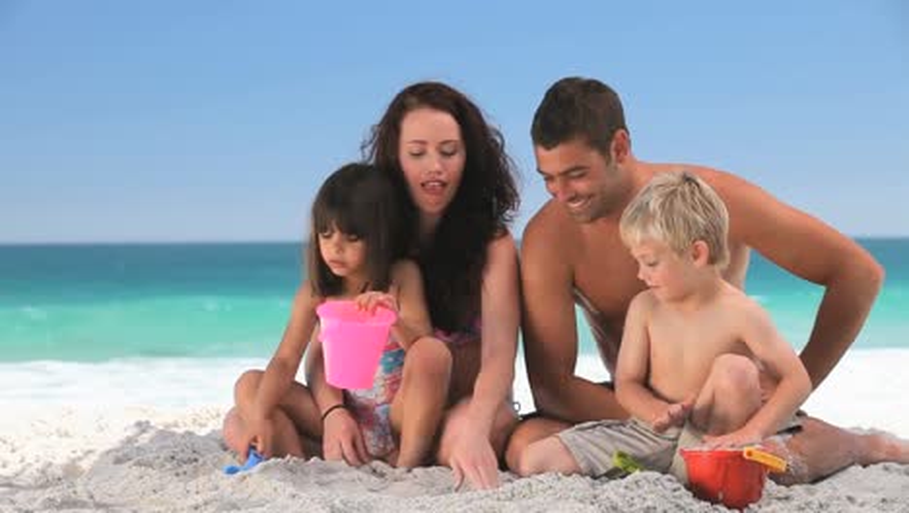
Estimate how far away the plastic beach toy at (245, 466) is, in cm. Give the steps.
Edges: (226, 474), (257, 451)
Real size ≈ 10.4 cm
Size in the image = √((257 - 226)² + (474 - 451)²) = 39 px
Focal length ≈ 1170 px
Distance from the camera = focal length × real size / size in the image = 1170 × 10.4 / 39 = 312.0 cm
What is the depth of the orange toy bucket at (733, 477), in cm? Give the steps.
Edges: (684, 467), (787, 465)
Real size ≈ 23.1 cm
Size in the image = √((787 - 684)² + (467 - 465)²) = 103 px
Distance from the camera = focal length × real size / size in the image = 1170 × 23.1 / 103 = 262.4 cm
